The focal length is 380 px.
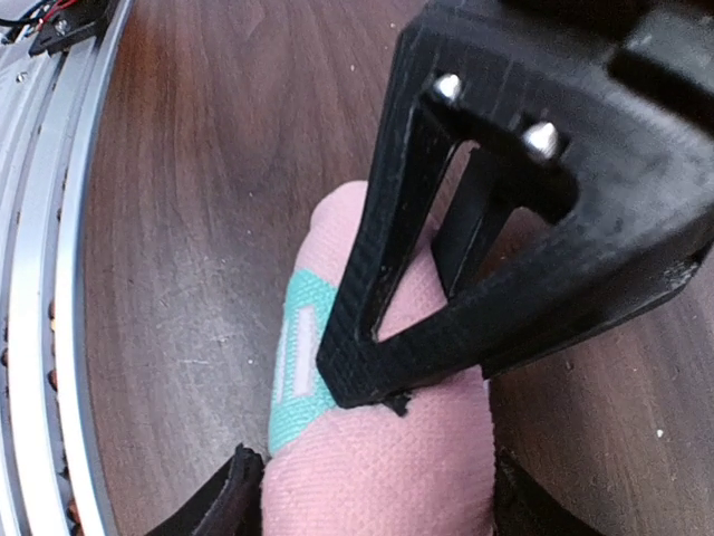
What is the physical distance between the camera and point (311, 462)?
0.07 metres

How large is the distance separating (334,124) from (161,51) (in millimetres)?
126

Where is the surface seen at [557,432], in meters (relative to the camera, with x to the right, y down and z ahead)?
(0.065, 0.056, 0.107)

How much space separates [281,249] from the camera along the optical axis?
0.13 metres

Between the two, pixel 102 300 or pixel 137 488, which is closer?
pixel 137 488

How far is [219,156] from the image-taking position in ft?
0.47

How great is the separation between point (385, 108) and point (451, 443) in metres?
0.07

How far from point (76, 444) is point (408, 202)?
0.14 meters

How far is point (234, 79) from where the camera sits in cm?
16.3

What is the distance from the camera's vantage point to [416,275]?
0.08 meters

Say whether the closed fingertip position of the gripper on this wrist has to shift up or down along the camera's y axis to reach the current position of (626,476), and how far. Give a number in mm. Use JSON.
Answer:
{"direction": "down", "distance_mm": 22}

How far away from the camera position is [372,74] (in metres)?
0.17

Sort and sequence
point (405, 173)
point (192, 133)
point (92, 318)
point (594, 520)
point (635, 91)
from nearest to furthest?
point (635, 91)
point (405, 173)
point (594, 520)
point (92, 318)
point (192, 133)

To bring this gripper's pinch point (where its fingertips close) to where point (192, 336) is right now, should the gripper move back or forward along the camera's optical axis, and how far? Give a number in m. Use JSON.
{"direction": "forward", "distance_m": 0.024}

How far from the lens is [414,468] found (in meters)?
0.06

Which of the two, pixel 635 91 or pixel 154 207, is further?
pixel 154 207

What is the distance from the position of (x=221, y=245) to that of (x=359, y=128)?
7.3 centimetres

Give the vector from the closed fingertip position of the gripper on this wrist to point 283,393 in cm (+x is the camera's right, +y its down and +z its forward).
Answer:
(-1.9, -2.6, -1.2)

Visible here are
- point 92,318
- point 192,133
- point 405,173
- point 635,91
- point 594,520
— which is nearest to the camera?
point 635,91

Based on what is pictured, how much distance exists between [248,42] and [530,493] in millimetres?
224

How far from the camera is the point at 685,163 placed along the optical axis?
29 mm

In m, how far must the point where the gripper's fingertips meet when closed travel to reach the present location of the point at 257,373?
0.04

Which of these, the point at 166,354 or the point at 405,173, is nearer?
the point at 405,173

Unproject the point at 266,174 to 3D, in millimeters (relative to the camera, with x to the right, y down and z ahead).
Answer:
(-37, -35, 141)

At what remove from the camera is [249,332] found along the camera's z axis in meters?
0.12

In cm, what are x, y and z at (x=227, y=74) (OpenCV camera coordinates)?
(-6.8, -9.5, 16.5)

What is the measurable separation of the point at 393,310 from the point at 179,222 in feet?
0.33
